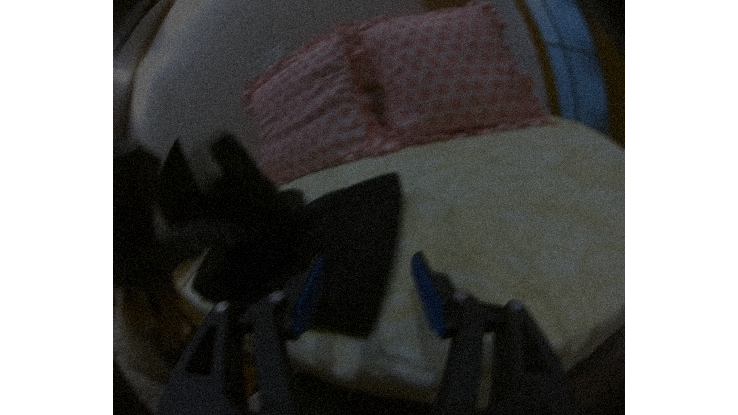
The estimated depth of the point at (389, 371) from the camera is 9 centimeters.
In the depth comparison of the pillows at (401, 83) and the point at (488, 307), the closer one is the point at (488, 307).
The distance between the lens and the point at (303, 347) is 12 centimeters.
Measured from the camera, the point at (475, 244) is 15 centimeters away.
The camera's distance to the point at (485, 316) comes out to 6 centimeters.
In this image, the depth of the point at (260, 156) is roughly 75 centimeters.
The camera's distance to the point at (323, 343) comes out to 12 centimeters.
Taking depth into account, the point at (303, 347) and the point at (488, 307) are 13 centimeters apart.
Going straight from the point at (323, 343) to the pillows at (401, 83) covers 52 centimeters.
